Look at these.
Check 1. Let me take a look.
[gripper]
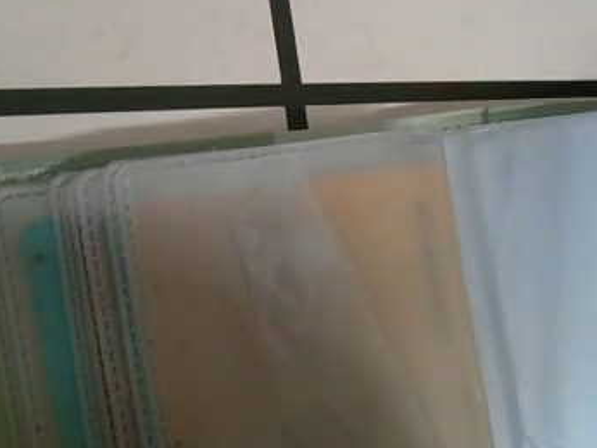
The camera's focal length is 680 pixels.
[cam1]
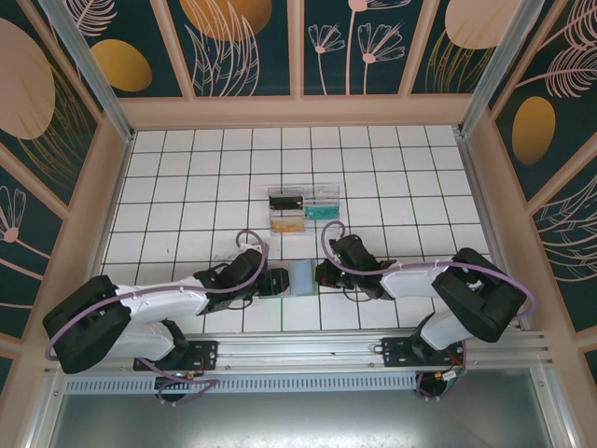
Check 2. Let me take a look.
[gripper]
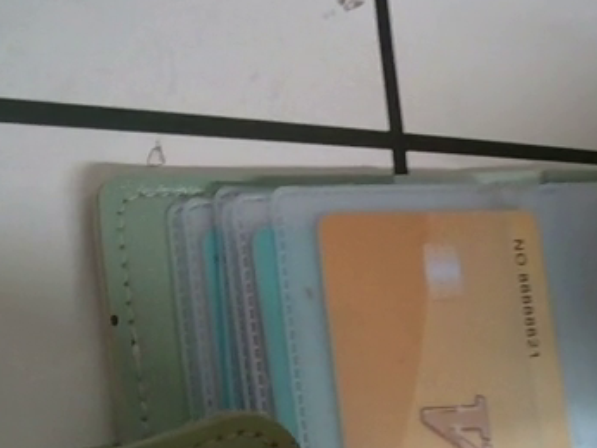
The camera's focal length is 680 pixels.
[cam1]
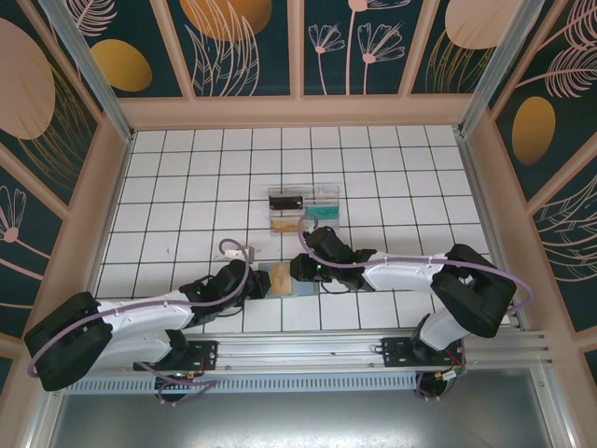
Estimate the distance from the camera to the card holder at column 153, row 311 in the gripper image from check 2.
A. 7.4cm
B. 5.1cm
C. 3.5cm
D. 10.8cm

D

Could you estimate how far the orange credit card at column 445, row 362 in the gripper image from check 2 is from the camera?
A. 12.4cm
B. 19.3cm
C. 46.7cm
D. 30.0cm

A

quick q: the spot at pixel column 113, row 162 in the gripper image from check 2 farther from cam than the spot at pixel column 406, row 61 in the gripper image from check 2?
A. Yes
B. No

B

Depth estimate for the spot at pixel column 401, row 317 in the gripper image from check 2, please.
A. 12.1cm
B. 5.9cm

A

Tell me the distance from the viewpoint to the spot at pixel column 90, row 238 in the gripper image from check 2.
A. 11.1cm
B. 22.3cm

A

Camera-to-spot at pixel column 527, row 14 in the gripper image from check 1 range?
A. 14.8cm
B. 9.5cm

A

